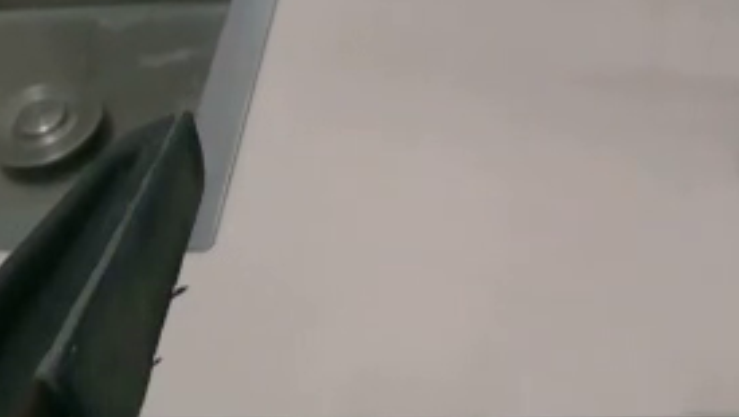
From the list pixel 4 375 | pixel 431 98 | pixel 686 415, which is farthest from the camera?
pixel 431 98

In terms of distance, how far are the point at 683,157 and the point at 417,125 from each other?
4.30 inches

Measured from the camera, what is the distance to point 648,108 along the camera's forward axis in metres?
0.358

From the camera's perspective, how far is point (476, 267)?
0.325 metres

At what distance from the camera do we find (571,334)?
304 mm

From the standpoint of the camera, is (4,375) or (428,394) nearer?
(4,375)

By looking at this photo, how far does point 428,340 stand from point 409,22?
0.163m

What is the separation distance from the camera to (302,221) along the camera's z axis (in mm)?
346

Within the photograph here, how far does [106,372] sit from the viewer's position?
9.7cm

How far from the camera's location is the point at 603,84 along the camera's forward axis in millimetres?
368

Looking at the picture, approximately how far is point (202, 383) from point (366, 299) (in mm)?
63

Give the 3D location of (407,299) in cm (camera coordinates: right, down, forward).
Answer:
(1.4, 3.3, 32.1)

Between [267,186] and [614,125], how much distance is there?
0.470ft

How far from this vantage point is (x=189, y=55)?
0.646m

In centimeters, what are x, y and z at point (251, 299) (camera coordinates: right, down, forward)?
(-4.2, 3.3, 33.0)

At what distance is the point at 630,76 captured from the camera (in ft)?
1.212

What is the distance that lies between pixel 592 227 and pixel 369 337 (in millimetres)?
93

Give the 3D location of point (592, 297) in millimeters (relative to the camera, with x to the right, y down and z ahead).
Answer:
(80, 32, 311)

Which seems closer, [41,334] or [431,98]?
[41,334]

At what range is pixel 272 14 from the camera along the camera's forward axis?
16.50 inches

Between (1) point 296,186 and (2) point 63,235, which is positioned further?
(1) point 296,186

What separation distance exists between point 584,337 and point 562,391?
2.1 centimetres

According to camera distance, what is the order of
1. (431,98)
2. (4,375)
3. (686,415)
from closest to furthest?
(4,375)
(686,415)
(431,98)
